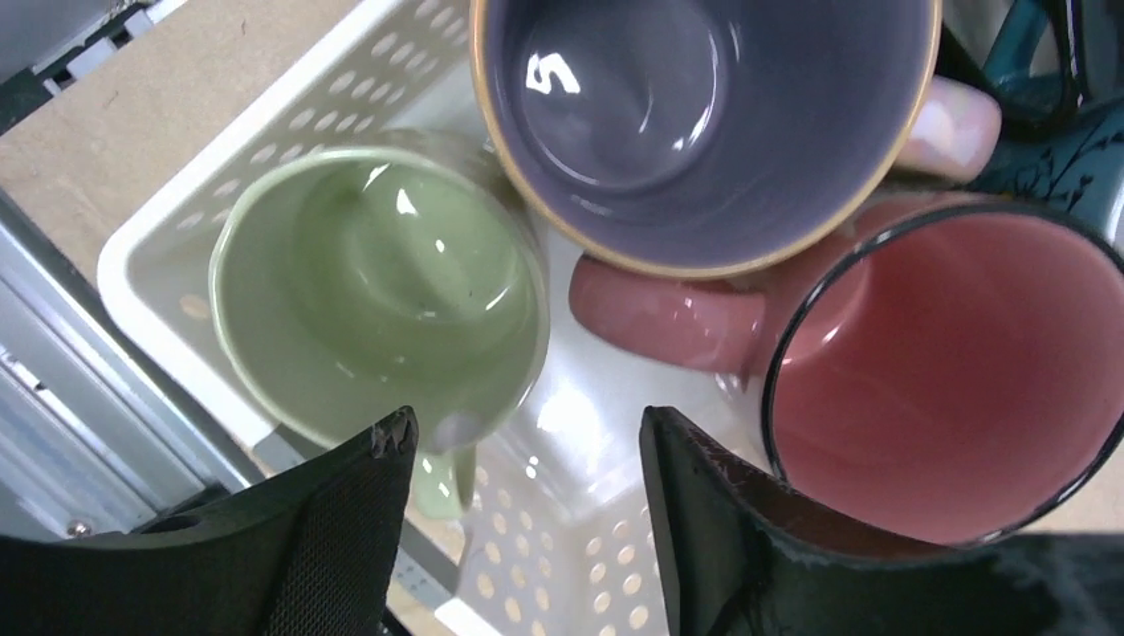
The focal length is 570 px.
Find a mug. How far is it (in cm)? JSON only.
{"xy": [381, 284], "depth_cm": 22.8}
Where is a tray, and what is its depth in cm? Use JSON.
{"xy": [556, 575], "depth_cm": 24.1}
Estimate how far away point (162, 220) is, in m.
0.144
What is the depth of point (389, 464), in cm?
12.1
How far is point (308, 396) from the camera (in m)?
0.164
